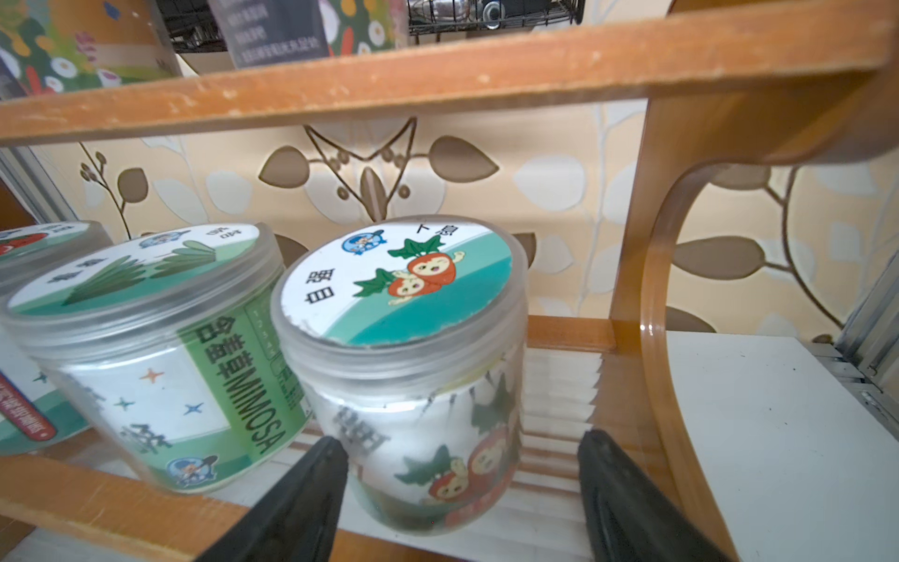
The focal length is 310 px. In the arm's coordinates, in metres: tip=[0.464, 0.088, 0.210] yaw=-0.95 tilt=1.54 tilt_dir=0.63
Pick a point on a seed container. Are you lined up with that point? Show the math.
Seed container: pixel (403, 302)
Going straight down, the gripper lands at: (458, 454)
Offset right in the image ≈ -0.011 m
Offset up in the image ≈ 0.017 m
Image right, in the arm's axes = (cos(yaw), sin(yaw)) = (cos(-0.95), sin(-0.95)) = (0.582, -0.813)
Image up, in the arm's axes = (-sin(yaw), cos(yaw)) = (0.813, 0.582)
Move = offset right × image right + offset up × image up = -0.011 × (0.582, -0.813) + 0.017 × (0.813, 0.582) = (0.007, 0.019) m
Target = tip + move = (0.464, 0.088) + (0.007, 0.019) = (0.471, 0.107) m
Length of the move = √(0.007² + 0.019²) = 0.02025 m
Lined up (within 0.02 m)? 0.02025 ≥ 0.02, so no
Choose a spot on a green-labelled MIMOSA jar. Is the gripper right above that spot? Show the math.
Green-labelled MIMOSA jar: pixel (161, 341)
Going straight down, the gripper lands at: (458, 454)
Offset right in the image ≈ -0.097 m
Offset up in the image ≈ 0.021 m
Image right, in the arm's axes = (cos(yaw), sin(yaw)) = (cos(-0.95), sin(-0.95)) = (0.582, -0.813)
Image up, in the arm's axes = (-sin(yaw), cos(yaw)) = (0.813, 0.582)
Move = offset right × image right + offset up × image up = -0.097 × (0.582, -0.813) + 0.021 × (0.813, 0.582) = (-0.039, 0.091) m
Target = tip + move = (0.464, 0.088) + (-0.039, 0.091) = (0.425, 0.179) m
Length of the move = √((-0.039)² + 0.091²) = 0.099 m
Lined up (within 0.02 m)? 0.099 ≥ 0.02, so no
